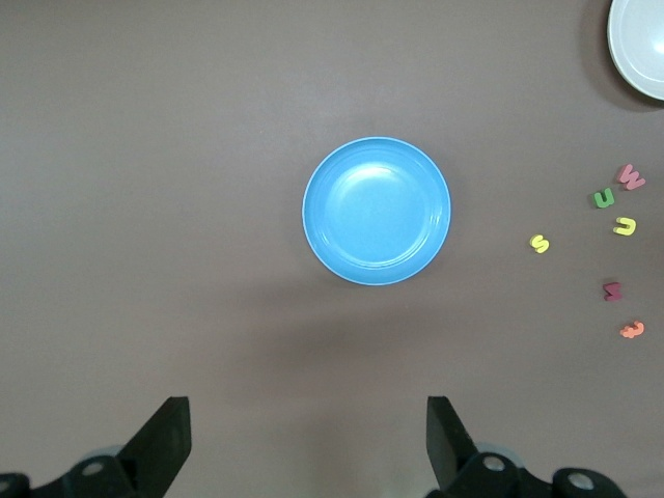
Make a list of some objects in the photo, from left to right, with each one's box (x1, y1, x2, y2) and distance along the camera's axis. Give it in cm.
1. blue plate: [303, 137, 451, 285], 55.4 cm
2. pink letter: [617, 164, 645, 191], 54.1 cm

